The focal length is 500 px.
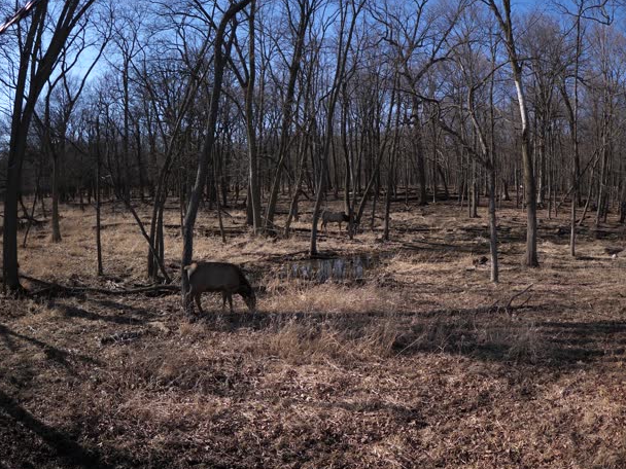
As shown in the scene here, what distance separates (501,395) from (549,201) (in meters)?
23.9

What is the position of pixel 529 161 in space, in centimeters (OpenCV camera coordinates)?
(558, -187, 1251)

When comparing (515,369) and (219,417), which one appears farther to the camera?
(515,369)

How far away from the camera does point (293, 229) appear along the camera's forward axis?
2349 cm

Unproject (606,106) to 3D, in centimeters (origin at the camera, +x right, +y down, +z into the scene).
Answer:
(929, -406, 1515)

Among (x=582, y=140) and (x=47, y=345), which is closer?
(x=47, y=345)

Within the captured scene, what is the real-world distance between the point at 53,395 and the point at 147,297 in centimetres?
511

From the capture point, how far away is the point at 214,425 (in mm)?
5032

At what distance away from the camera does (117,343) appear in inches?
294

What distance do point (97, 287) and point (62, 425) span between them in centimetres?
720

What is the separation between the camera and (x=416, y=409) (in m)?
5.30

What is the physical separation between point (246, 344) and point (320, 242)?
13457mm

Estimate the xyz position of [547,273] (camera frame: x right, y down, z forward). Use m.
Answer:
(6.07, 1.00, 12.56)

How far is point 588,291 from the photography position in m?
10.3

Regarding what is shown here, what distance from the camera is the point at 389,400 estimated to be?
18.0ft

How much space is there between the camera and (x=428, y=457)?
14.6 ft

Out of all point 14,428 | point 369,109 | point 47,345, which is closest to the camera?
point 14,428

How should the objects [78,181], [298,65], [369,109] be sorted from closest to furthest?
[298,65]
[369,109]
[78,181]

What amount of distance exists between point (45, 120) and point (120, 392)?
1454 centimetres

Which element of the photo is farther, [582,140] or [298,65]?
[582,140]

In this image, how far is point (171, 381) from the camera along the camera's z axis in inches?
236

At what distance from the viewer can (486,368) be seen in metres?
6.30

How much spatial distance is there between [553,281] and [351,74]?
33.3ft
